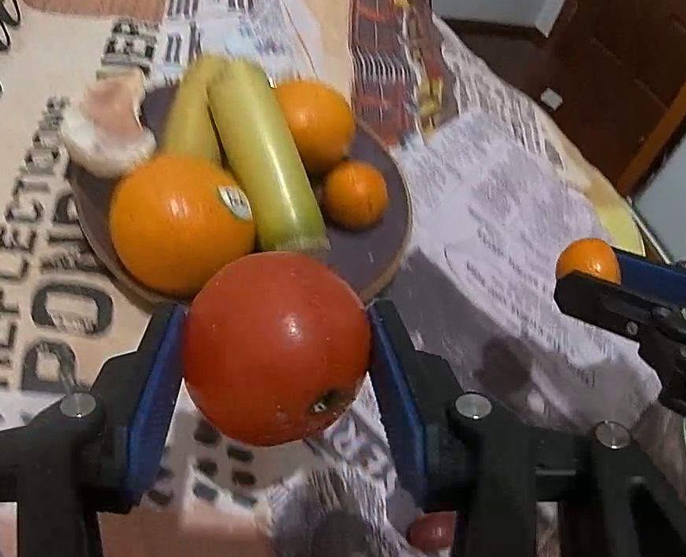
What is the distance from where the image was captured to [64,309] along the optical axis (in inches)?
7.94

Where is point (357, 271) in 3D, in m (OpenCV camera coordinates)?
(0.008, -0.004, 0.258)

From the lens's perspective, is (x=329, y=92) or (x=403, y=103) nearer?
(x=329, y=92)

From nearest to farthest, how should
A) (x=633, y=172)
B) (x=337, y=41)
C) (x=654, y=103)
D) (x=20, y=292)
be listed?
(x=20, y=292), (x=337, y=41), (x=633, y=172), (x=654, y=103)

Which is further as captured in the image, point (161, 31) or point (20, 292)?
point (161, 31)

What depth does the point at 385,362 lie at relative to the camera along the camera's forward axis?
0.102 meters

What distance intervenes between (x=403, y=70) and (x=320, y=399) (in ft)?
1.201

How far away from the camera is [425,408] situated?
8.5 centimetres

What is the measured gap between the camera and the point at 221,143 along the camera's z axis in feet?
0.814

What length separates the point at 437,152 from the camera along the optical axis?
349mm

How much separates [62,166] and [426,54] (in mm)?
365

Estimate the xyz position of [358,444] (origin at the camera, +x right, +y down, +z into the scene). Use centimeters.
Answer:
(0.8, 7.5, 21.0)

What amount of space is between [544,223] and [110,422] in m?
0.337

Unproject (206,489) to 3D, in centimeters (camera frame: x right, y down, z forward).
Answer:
(-5.2, 8.9, 18.0)

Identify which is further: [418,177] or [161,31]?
[161,31]

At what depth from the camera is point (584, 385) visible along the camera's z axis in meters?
0.270

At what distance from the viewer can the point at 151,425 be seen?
82mm

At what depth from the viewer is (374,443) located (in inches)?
8.32

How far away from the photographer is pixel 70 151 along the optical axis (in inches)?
7.93

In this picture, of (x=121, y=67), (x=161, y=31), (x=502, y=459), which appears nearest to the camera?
(x=502, y=459)

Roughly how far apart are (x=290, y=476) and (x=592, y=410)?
18.8cm

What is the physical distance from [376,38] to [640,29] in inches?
71.63

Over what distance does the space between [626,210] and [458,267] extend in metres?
0.260
